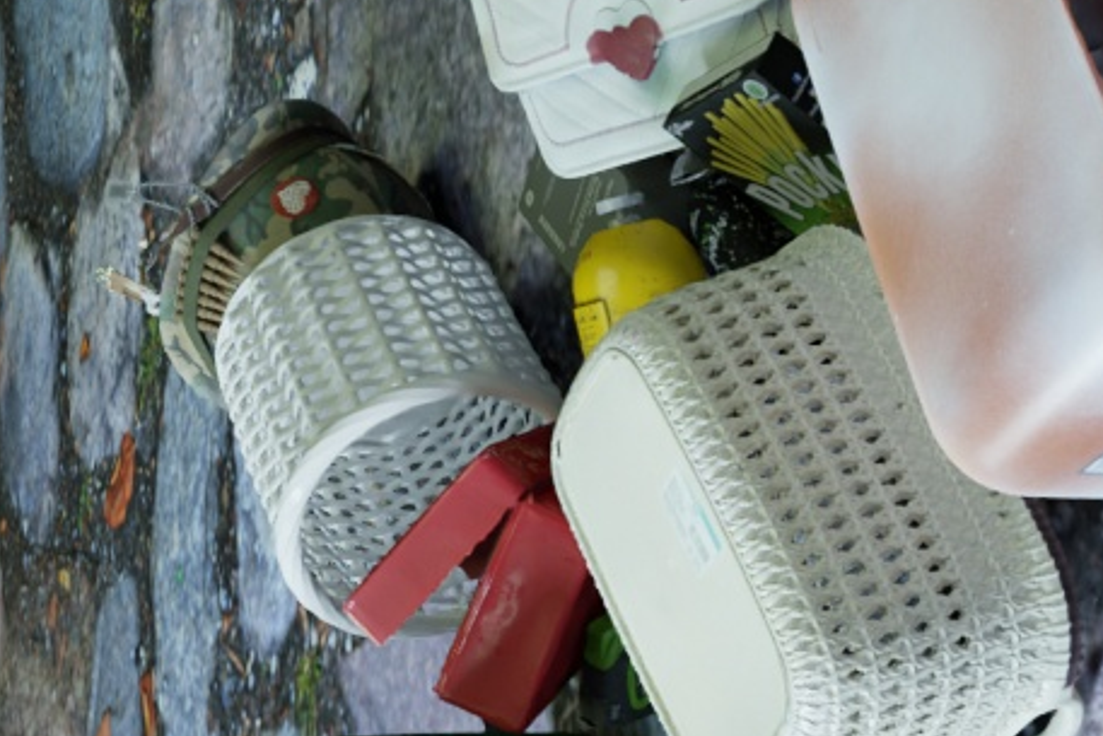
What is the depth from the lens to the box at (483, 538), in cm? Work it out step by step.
Opposite edges: (552, 431), (367, 636)
Real size parallel to the image plane ~ 14.8 cm
Size in pixels = sqrt((552 - 367)**2 + (636 - 431)**2) = 276 px
Focal length ~ 2210 px
Distance from the camera = focal length * real size / size in pixels = 2210 * 14.8 / 276 = 118.5 cm
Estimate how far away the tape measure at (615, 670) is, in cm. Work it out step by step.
Opposite edges: (593, 616), (639, 721)
Real size parallel to the image plane ~ 6.2 cm
Size in pixels = sqrt((639 - 593)**2 + (721 - 616)**2) = 115 px
Distance from the camera = focal length * real size / size in pixels = 2210 * 6.2 / 115 = 119.1 cm
